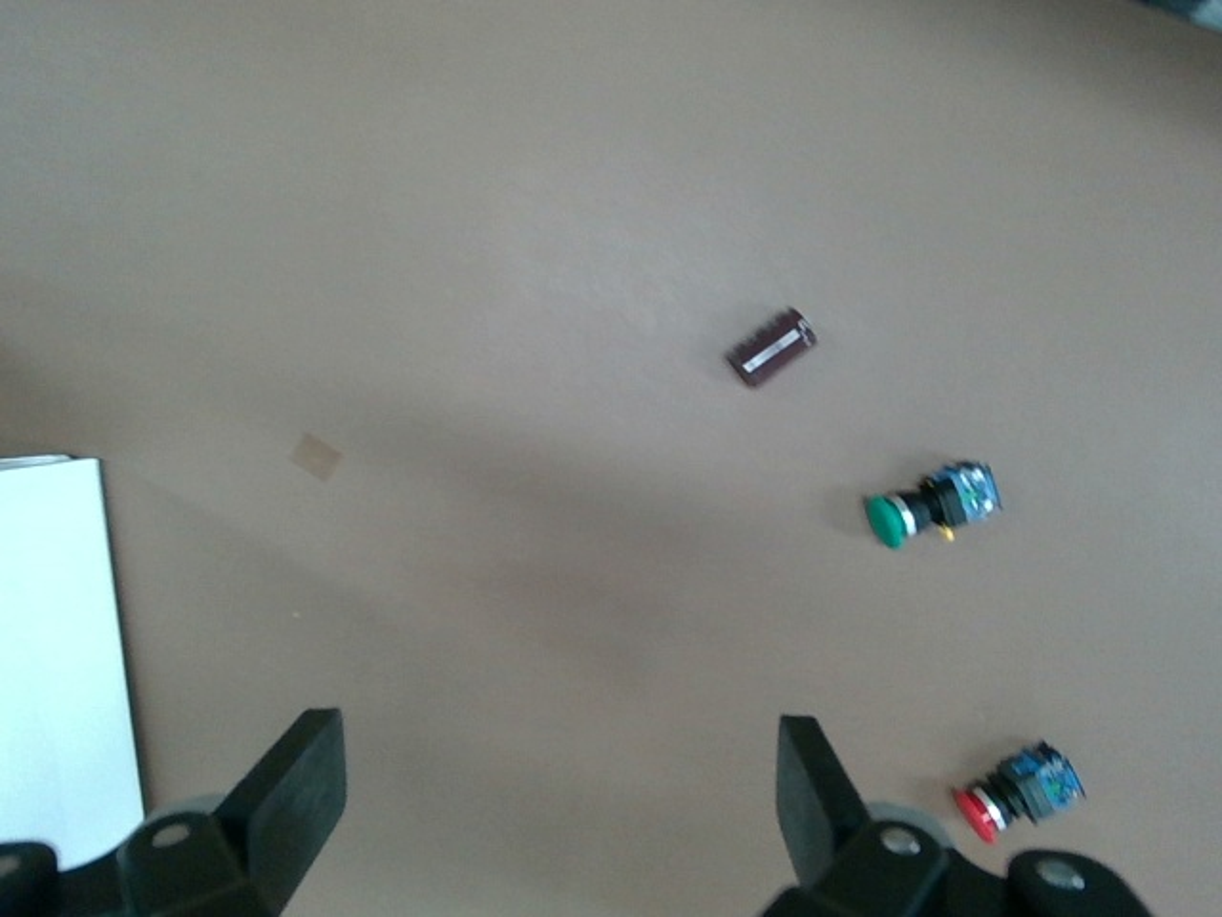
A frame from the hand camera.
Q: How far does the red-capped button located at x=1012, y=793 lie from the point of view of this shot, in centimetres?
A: approx. 51.9 cm
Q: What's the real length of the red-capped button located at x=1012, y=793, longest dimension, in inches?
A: approx. 3.2 in
